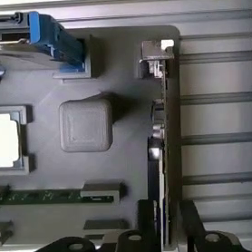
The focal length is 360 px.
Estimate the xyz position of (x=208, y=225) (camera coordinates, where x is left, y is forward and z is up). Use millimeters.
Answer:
(-81, 352, -97)

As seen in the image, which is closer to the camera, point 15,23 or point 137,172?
point 15,23

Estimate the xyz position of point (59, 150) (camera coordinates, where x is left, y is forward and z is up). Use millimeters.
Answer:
(63, 346, -23)

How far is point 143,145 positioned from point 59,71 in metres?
0.106

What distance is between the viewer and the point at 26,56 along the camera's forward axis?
0.740 ft

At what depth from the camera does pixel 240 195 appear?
0.349 meters

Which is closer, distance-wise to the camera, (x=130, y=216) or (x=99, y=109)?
(x=99, y=109)

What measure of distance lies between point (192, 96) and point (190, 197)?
0.326 ft

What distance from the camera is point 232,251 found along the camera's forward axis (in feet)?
0.335

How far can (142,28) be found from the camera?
0.332m

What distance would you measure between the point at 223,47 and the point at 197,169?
0.120 metres

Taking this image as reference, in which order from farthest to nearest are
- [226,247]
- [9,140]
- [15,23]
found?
[9,140] → [15,23] → [226,247]

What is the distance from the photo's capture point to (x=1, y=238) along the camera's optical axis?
1.094 feet

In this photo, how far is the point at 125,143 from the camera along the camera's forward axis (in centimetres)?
34.4

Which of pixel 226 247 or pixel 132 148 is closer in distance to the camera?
pixel 226 247

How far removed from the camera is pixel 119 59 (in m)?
0.336

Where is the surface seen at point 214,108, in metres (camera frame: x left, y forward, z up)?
(-0.085, 0.342, 0.017)

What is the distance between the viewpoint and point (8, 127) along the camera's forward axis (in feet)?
1.084

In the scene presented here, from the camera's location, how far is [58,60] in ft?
0.851

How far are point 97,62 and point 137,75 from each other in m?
0.041

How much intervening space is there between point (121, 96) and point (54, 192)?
0.363ft

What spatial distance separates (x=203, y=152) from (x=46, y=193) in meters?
0.154

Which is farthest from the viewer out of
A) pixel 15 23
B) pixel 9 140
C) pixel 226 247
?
pixel 9 140
